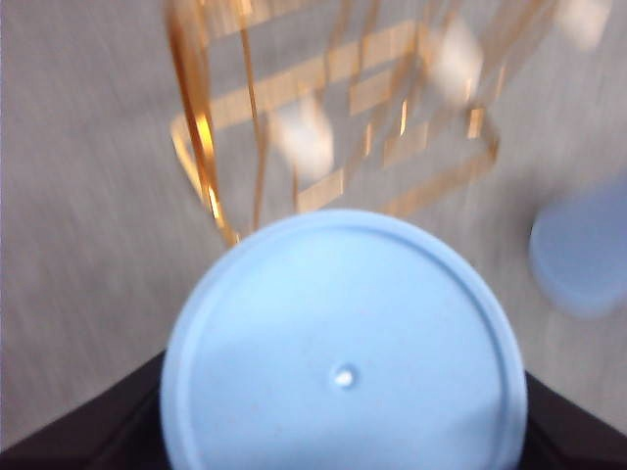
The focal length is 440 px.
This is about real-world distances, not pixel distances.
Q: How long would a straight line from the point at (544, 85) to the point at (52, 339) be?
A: 0.440 m
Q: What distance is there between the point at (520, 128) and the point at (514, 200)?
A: 0.070 m
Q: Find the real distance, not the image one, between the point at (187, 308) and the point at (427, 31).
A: 0.402 m
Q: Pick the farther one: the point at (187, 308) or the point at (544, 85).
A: the point at (544, 85)
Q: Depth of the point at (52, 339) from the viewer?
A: 0.279 m
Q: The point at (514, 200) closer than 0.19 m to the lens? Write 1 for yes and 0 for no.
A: 0
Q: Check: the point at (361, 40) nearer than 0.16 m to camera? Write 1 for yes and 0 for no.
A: 0
